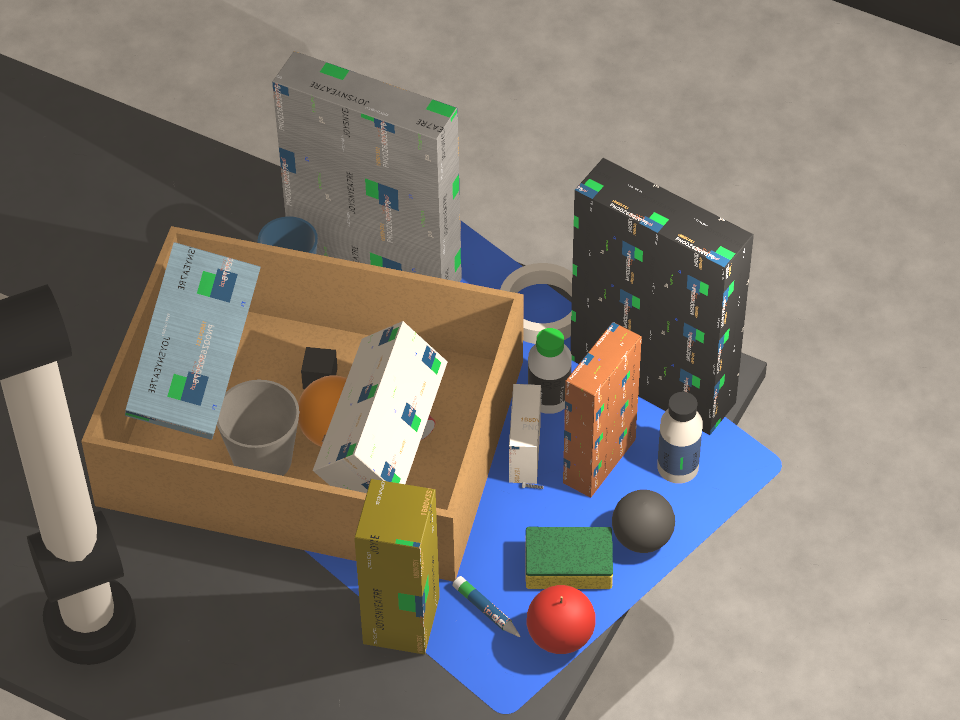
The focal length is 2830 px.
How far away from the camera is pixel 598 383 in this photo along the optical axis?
9.508 ft

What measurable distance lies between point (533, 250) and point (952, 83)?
715mm

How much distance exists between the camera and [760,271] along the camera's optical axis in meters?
4.067

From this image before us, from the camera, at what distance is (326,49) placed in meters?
4.340

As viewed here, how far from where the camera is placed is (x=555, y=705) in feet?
9.461

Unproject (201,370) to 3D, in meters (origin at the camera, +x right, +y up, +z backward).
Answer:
(-0.292, -0.011, -2.965)

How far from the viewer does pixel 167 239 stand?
310.5 centimetres

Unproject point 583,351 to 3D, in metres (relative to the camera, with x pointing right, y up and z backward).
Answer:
(0.114, 0.009, -3.122)

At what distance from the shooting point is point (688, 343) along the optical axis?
9.800 ft

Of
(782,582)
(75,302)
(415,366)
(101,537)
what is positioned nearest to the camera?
(101,537)

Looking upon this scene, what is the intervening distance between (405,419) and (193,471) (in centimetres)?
22.9

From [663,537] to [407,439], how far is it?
0.943 feet

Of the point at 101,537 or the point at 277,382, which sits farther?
the point at 277,382

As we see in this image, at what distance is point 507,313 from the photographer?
3074 millimetres

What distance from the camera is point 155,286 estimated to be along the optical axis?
3.072 m

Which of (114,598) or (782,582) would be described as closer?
(114,598)

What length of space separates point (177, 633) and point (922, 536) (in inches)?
48.97
